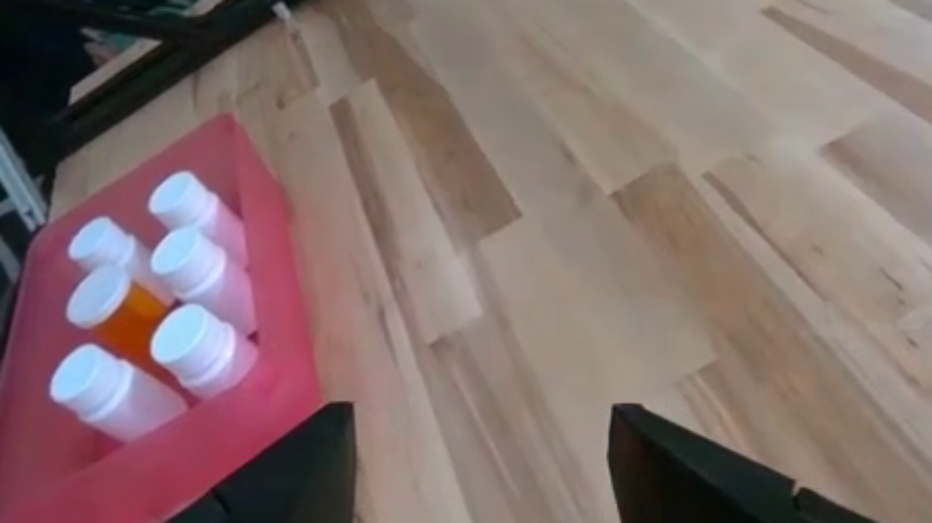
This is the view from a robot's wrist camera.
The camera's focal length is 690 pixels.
In the direction the fingers point, how far is the white bottle near (x=202, y=351) ahead of the jaws? (in cm) Number only.
22.2
Does the white-capped bottle near (x=106, y=246) sit on the left-hand side of the gripper in this picture?
yes
Tell me whether the jaws would still fall short of the white-capped bottle near (x=106, y=246) once pushed 46 centimeters along their axis.
no
In which lateral direction, left or right, does the white bottle near (x=202, y=351) sit relative to the gripper?
left
